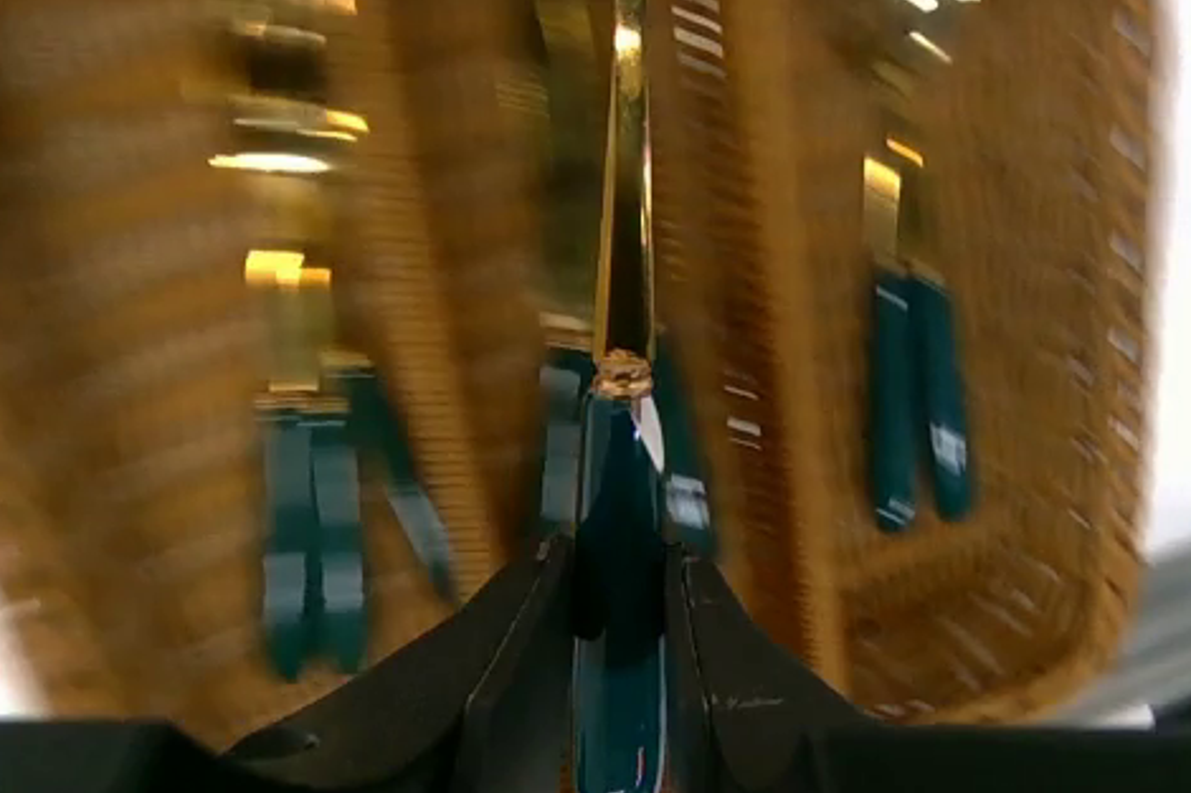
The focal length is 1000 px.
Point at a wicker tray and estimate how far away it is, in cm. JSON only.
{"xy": [46, 239], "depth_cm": 23.0}
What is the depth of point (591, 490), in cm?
14.1
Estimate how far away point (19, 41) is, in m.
0.216
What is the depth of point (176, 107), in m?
0.230
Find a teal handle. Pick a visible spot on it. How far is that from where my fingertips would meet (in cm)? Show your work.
Where the fingertips would meet: pixel (610, 561), depth ≈ 14.9 cm
Teal handle: pixel (895, 452), depth ≈ 30.9 cm
Forward = object depth - fingertip depth = 30.9 - 14.9 = 16.0 cm
Right of the fingertips ≈ 8.2 cm
Down from the fingertips ≈ -1.6 cm
Distance = √(forward² + right² + down²) = √(16.0² + 8.2² + (-1.6)²) = 18.0 cm
